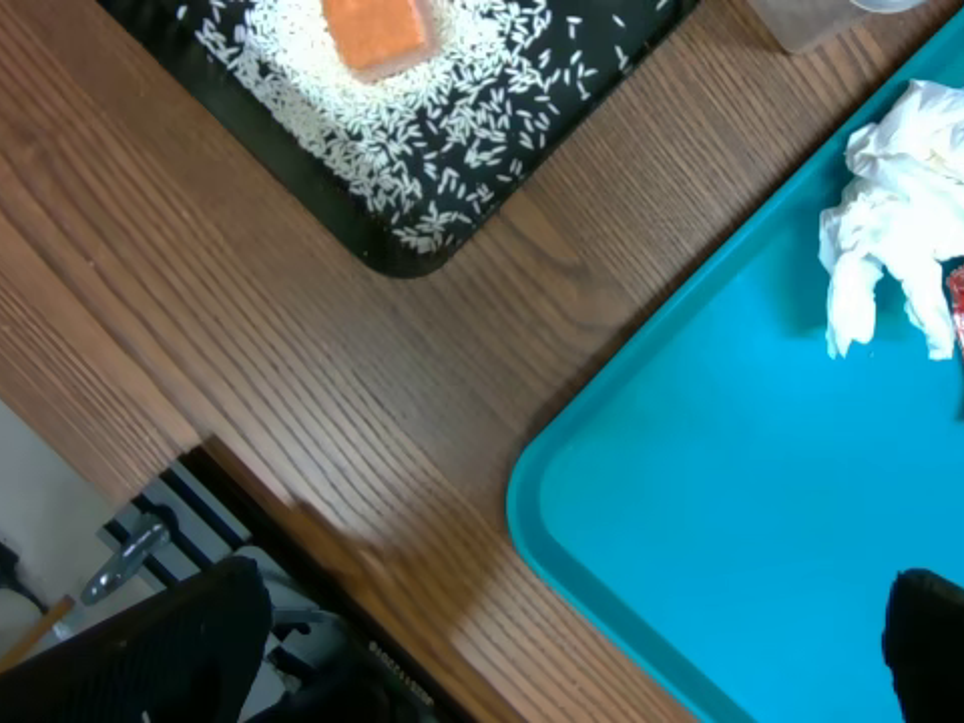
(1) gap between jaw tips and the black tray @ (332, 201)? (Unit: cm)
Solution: 25.5
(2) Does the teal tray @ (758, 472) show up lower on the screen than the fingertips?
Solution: no
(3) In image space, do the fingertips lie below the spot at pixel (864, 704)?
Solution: no
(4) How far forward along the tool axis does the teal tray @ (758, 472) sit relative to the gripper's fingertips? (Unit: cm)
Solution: 19.3
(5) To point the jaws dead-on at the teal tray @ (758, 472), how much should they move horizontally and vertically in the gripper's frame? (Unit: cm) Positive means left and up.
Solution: (-8.8, -11.7)
